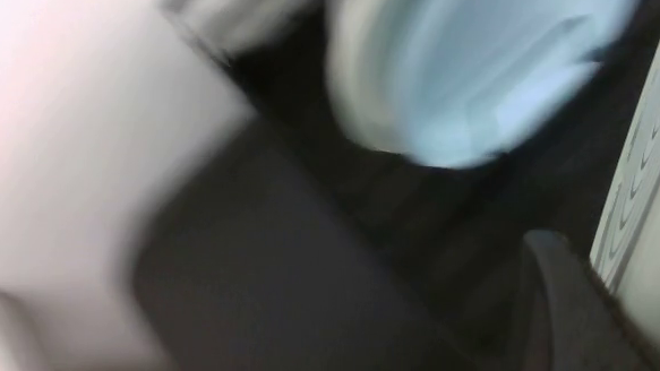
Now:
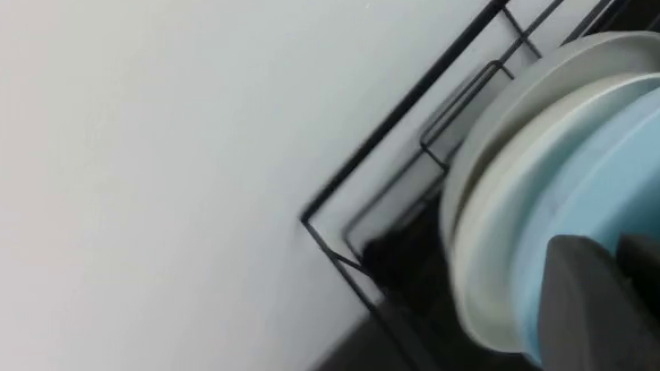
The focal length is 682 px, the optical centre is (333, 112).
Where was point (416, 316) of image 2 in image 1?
[289, 129]
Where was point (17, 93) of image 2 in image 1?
out of view
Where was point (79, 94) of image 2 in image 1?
out of view
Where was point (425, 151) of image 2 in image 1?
out of view
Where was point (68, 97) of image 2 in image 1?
out of view
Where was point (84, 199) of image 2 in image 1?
out of view
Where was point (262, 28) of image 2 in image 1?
out of view
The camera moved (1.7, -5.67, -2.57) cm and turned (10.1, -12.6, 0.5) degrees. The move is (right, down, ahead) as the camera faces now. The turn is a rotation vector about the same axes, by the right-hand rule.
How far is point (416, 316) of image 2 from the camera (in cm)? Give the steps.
In image 1: (289, 129)
Lens distortion: small
With the camera's turn undone = (289, 129) rotated by (-10.1, 12.6, -0.5) degrees = (442, 252)
Shift in y = 252 − 316 = -64 px
Pixels from centre = 252 − 112 = 140 px
Depth = (focal length × move down − pixels from centre × move ahead) / shift = (682 × (-5.67) − 140 × (-2.57)) / (-64) = (-3866.94 − (-359.8)) / (-64) = -3507.14 / (-64) = 54.8 cm
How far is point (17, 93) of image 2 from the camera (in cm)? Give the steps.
In image 1: out of view, so can't triangulate
Depth by eye ≈ 34.5 cm
